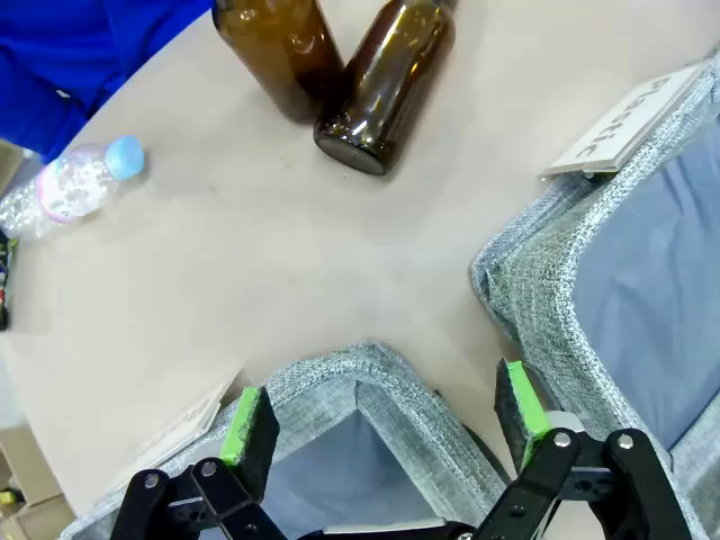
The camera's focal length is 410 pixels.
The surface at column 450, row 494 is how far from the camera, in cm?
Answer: 22.7 cm
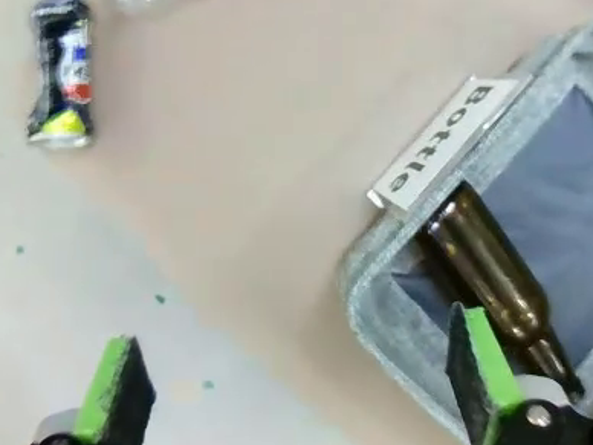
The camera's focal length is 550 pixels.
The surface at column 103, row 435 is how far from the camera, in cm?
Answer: 10.0 cm
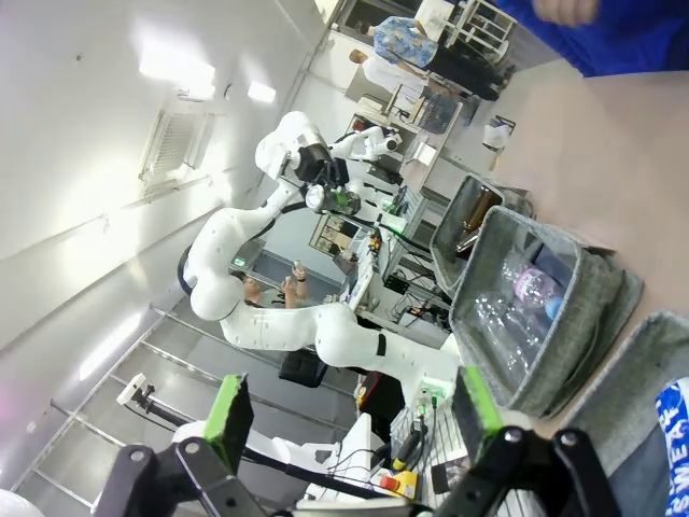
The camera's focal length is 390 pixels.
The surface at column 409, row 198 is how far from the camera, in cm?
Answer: 245.3 cm
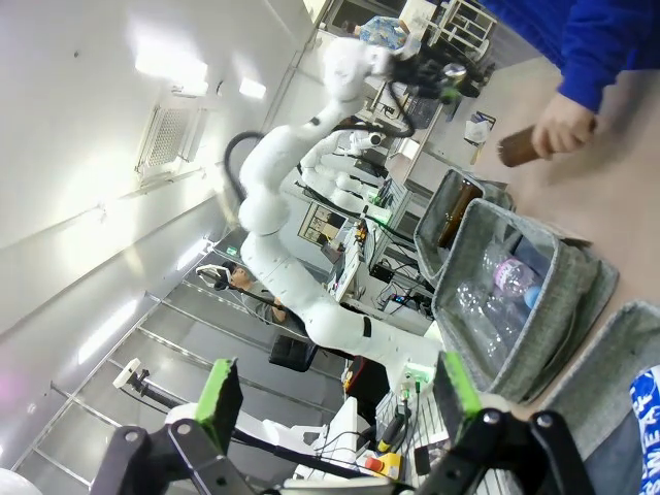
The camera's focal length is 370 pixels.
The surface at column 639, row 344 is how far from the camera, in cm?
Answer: 26.7 cm
